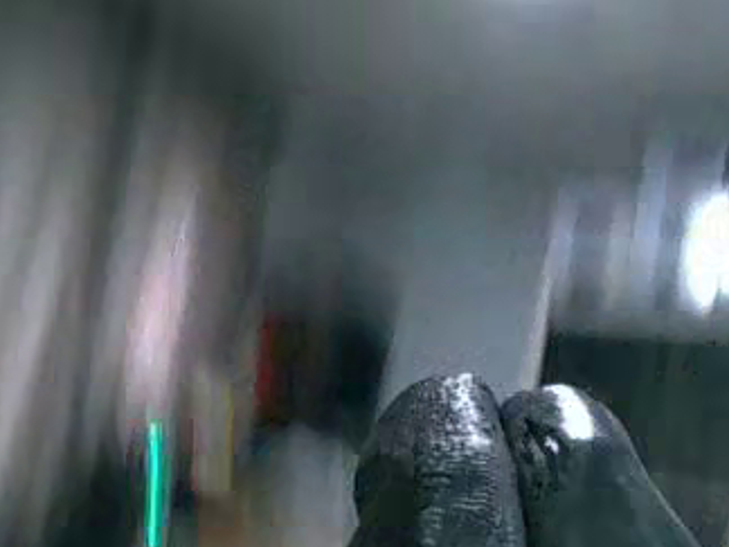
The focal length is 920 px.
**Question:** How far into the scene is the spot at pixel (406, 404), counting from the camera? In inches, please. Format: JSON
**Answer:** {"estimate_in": 3}

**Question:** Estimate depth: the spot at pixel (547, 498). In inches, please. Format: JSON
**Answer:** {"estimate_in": 3}

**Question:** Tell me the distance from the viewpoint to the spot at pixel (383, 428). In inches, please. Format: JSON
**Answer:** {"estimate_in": 3}

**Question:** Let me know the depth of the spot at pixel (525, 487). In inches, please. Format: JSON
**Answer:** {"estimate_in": 3}

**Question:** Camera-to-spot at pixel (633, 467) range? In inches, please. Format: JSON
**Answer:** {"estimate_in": 3}

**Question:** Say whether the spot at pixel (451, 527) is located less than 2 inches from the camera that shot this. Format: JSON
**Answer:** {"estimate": false}

